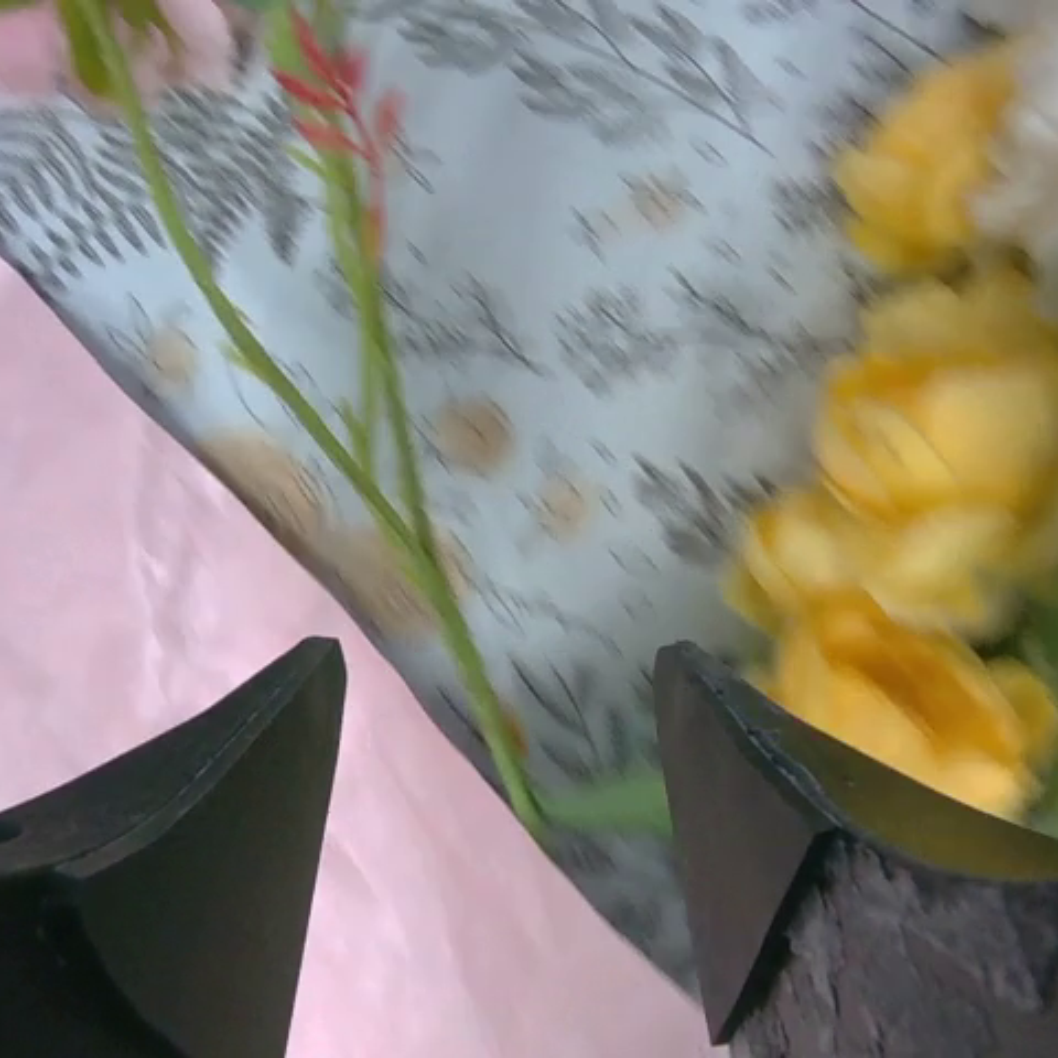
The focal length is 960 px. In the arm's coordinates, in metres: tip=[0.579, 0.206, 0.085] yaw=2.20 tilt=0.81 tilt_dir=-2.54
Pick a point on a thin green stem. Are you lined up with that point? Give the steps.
Thin green stem: at (444, 596)
Where the gripper would land if lowered straight down: (490, 593)
Offset right in the image ≈ -0.011 m
Offset up in the image ≈ 0.000 m
Image right, in the arm's axes = (cos(yaw), sin(yaw)) = (cos(2.20), sin(2.20)) = (-0.589, 0.808)
Image up, in the arm's axes = (-sin(yaw), cos(yaw)) = (-0.808, -0.589)
Move = offset right · image right + offset up · image up = -0.011 · (-0.589, 0.808) + 0.000 · (-0.808, -0.589) = (0.006, -0.009) m
New position = tip + move = (0.579, 0.206) + (0.006, -0.009) = (0.585, 0.197) m
Length of the move = √(0.006² + (-0.009)²) = 0.011 m
Lined up (within 0.02 m)? 0.011 < 0.02, so yes
